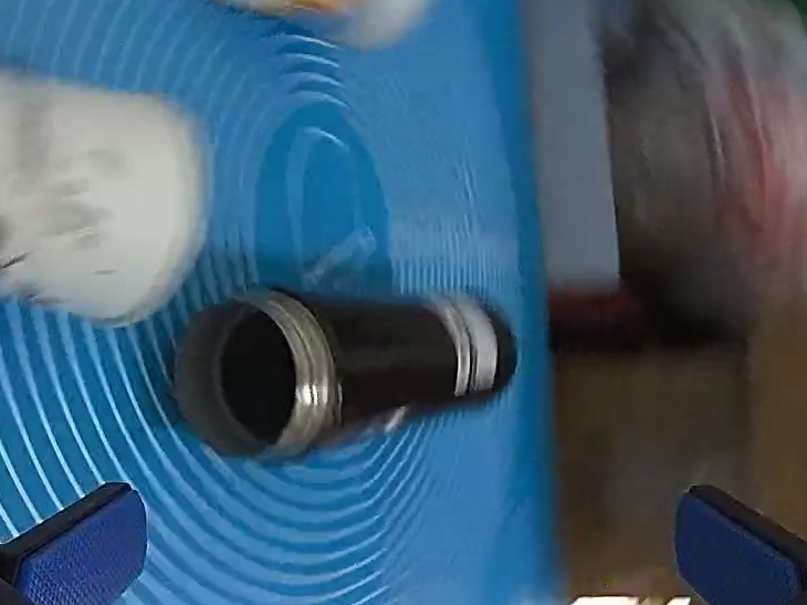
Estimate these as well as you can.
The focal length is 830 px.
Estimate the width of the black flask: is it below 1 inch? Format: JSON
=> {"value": false}
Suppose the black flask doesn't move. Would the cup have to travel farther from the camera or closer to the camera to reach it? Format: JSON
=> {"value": "farther"}
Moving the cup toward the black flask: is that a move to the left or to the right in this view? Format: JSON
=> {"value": "right"}
